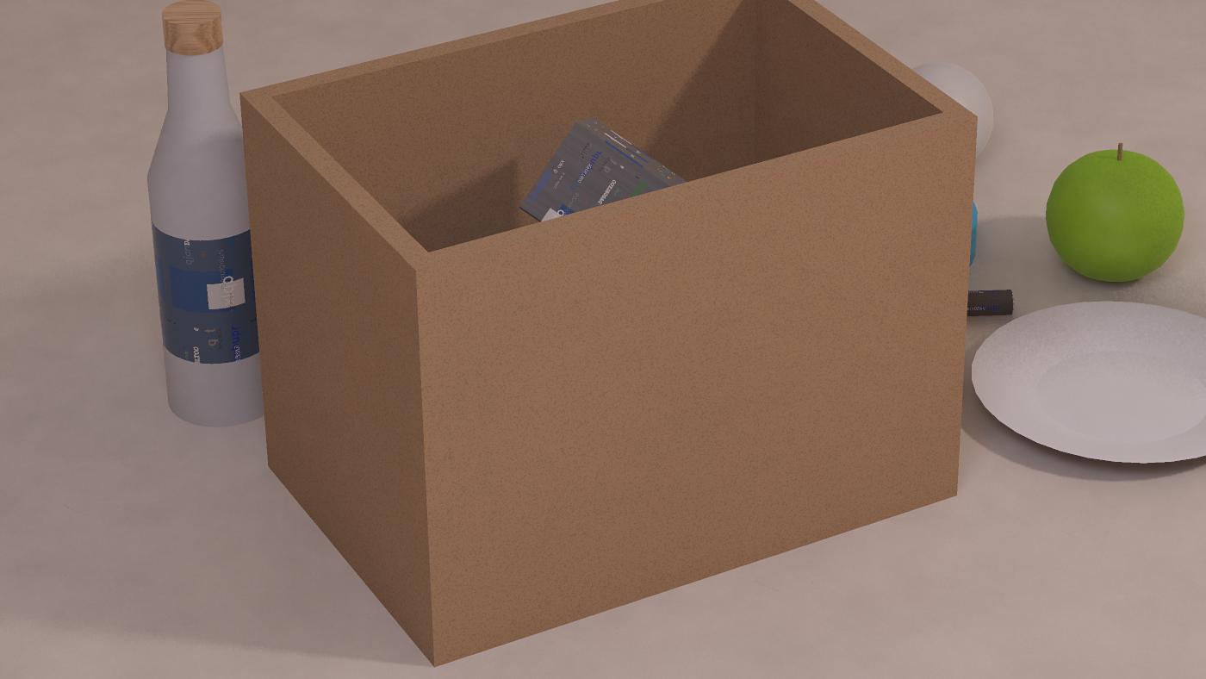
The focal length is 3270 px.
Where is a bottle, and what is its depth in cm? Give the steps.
Location: (203, 231)
Endpoints: (151, 217), (248, 210)
Size in the image = sqrt((248 - 151)^2 + (217 - 210)^2) = 97 px
Actual size: about 5.2 cm
Depth = focal length * actual size / size in the image = 3270 * 5.2 / 97 = 175.3 cm
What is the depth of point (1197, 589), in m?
1.62
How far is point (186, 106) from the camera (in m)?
1.67
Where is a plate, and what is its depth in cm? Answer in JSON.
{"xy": [1100, 380], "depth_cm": 177.6}
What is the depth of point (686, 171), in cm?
175.0
